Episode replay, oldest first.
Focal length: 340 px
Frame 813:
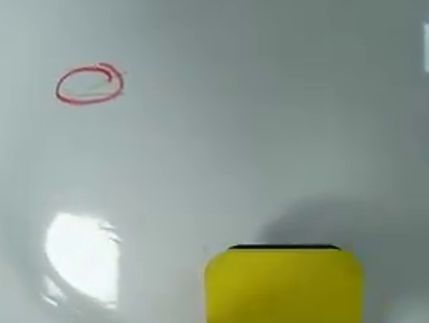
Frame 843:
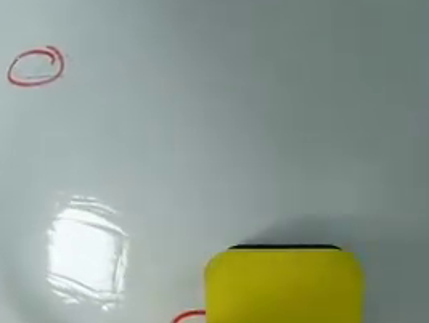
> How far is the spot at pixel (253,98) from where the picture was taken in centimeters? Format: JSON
{"answer_cm": 13.6}
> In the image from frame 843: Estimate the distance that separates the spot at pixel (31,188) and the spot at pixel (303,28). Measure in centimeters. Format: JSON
{"answer_cm": 14.5}
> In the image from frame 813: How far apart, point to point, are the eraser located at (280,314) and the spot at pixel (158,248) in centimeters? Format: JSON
{"answer_cm": 8.2}
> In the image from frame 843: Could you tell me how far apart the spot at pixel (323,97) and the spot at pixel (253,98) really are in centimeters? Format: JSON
{"answer_cm": 2.9}
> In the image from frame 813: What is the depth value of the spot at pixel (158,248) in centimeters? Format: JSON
{"answer_cm": 15.4}
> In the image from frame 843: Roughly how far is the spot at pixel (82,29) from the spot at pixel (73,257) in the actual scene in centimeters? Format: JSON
{"answer_cm": 10.9}
